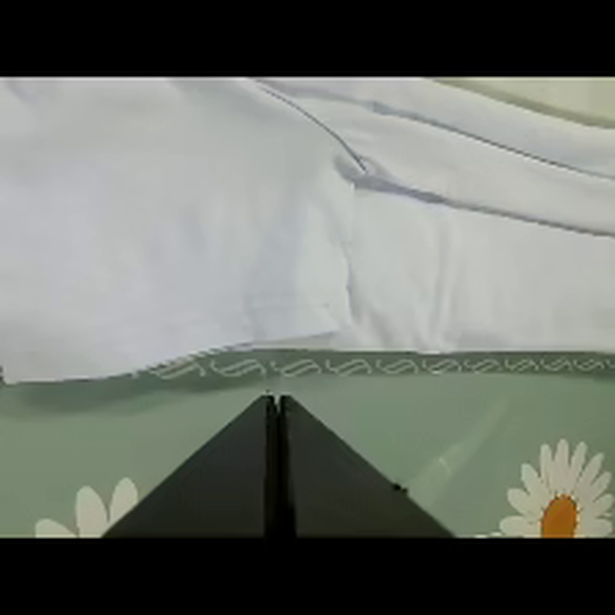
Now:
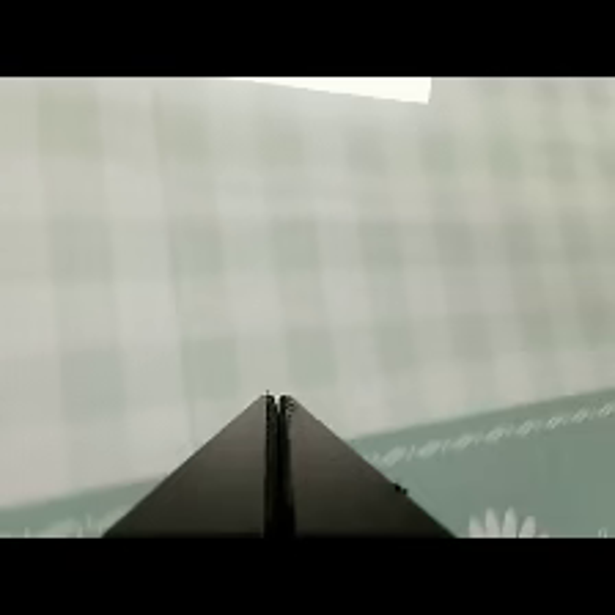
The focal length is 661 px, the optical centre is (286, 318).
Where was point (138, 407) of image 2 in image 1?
[219, 267]
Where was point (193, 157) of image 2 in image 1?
out of view
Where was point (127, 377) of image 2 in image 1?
[214, 228]
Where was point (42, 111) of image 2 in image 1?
out of view
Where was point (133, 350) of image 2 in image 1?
[226, 196]
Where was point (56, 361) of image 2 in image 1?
[135, 190]
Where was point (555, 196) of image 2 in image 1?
out of view
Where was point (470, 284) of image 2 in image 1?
[607, 200]
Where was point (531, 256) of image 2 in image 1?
out of view
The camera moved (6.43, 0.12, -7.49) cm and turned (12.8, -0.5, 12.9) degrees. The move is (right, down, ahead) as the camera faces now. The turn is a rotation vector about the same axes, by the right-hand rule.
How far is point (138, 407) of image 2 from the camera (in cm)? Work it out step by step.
Match in image 1: (219, 267)
Lens distortion: small
Corrected for the turn = (219, 267) rotated by (-12.8, 0.5, -12.9) degrees = (231, 430)
Disparity in x = 231 - 138 = 93 px
Pixels from centre = 231 - 286 = -55 px
Depth = (focal length · move right - pixels from centre · move ahead) / disparity = (661 · 6.43 - (-55) · (-7.49)) / 93 = (4250.23 - 411.95) / 93 = 3838.28 / 93 = 41.3 cm
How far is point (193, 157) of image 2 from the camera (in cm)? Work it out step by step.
Match in image 1: out of view, so can't triangulate
Estimated depth ≈ 45.3 cm
